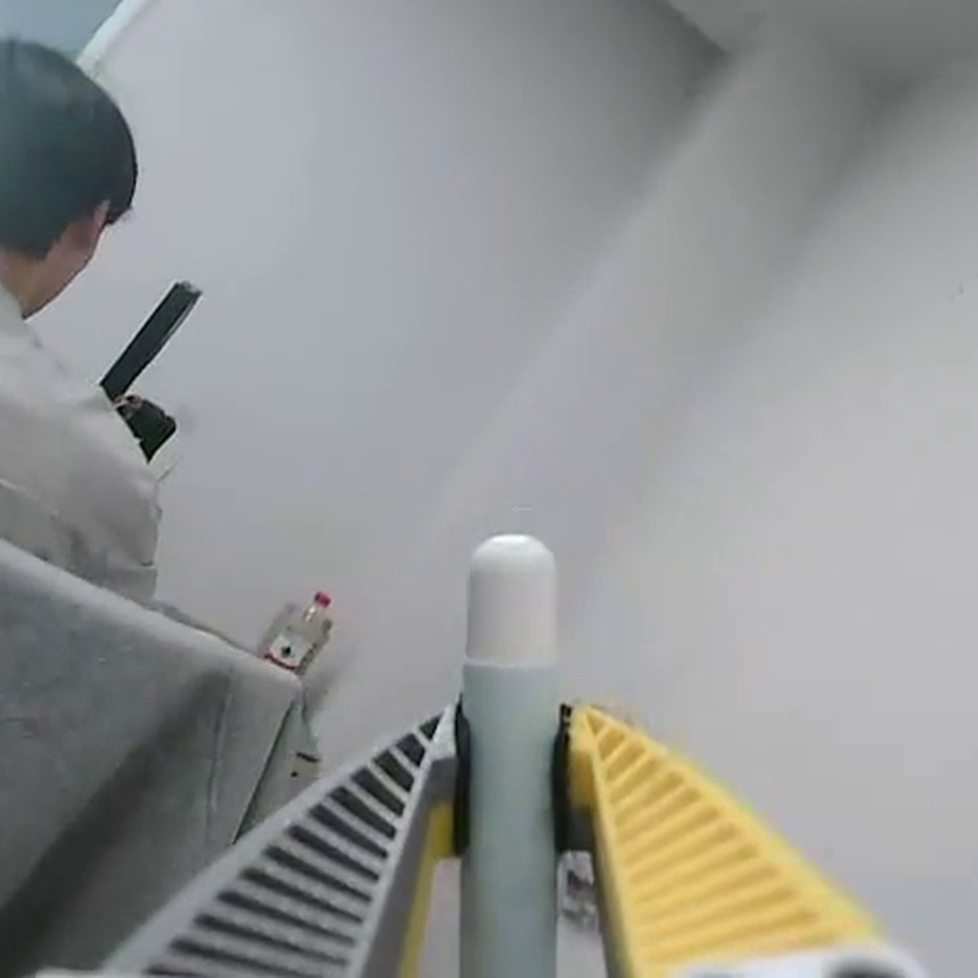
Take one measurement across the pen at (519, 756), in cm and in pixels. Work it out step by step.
Actual span ~ 1.1 cm
Opposite edges: (469, 756), (552, 757)
Apparent span = sqrt((552 - 469)**2 + (757 - 756)**2) = 83 px
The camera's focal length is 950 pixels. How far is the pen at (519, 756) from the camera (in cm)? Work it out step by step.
Depth = focal length * actual span / apparent span = 950 * 1.1 / 83 = 12.6 cm
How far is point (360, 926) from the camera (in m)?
0.081
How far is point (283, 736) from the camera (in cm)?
64.2
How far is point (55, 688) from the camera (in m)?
0.539
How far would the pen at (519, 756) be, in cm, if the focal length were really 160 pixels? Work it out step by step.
Depth = focal length * actual span / apparent span = 160 * 1.1 / 83 = 2.1 cm
